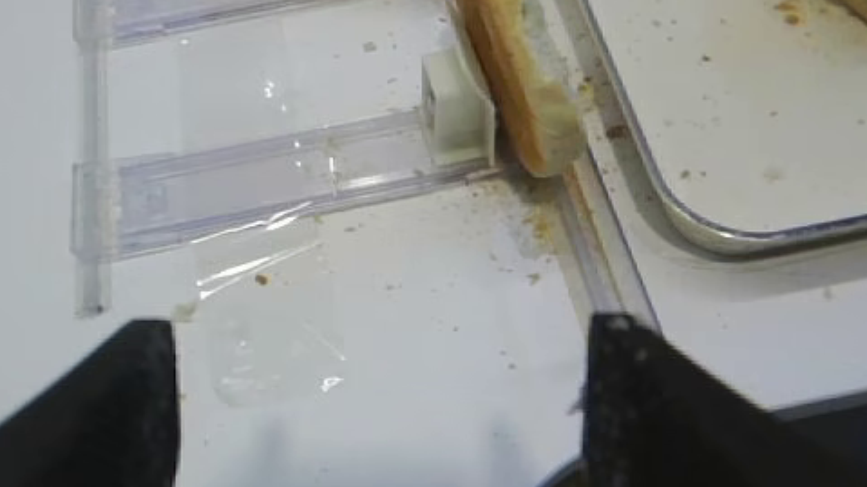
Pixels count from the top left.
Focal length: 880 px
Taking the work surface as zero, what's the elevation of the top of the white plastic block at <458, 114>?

It reaches 5.7 cm.

